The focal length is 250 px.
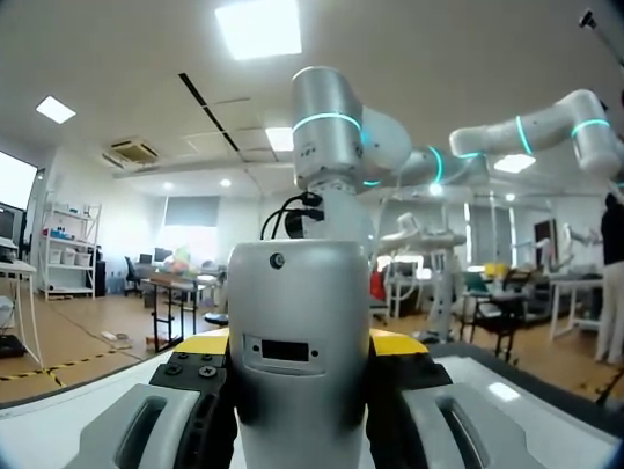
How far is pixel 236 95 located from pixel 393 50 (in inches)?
63.36

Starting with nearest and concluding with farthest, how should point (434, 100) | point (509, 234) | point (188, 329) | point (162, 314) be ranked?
point (434, 100), point (188, 329), point (162, 314), point (509, 234)

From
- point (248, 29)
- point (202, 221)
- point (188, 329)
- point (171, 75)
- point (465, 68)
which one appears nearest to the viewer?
point (248, 29)

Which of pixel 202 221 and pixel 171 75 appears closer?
pixel 171 75

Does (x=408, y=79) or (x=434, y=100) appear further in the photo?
(x=434, y=100)

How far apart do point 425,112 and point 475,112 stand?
628mm

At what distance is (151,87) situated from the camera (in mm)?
1797

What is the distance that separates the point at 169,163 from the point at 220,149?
1218mm

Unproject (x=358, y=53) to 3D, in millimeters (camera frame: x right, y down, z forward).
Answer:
(401, -1506, 1622)

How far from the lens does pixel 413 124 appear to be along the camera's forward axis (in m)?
2.588

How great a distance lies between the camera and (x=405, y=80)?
1.870 m

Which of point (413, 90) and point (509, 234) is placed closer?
point (413, 90)

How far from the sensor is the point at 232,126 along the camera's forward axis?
2.791 m

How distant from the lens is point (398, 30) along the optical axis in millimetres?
1297

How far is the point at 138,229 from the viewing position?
4.711 meters

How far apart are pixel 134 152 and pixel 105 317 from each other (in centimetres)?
266.4

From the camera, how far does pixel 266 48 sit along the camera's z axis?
1503 mm

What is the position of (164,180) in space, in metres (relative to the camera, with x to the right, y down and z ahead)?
(-2.905, -1.060, 4.147)

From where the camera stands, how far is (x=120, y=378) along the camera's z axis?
22.2 cm

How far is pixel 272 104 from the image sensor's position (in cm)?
238.3

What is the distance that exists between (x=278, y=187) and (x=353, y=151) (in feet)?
14.945

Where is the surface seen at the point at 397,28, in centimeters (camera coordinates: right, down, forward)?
(66.4, -154.5, 127.5)

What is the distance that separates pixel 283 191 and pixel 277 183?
0.505 m
